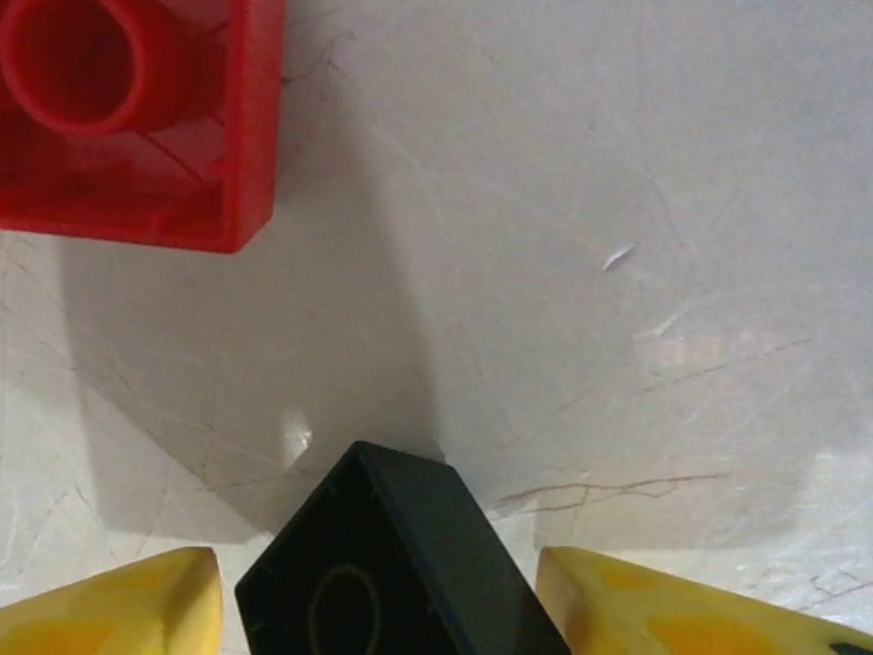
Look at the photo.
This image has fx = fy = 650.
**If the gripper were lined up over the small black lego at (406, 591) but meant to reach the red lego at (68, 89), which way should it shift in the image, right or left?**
left

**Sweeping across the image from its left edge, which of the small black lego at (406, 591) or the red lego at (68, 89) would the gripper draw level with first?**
the red lego

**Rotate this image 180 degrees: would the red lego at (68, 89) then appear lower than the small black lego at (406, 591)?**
yes

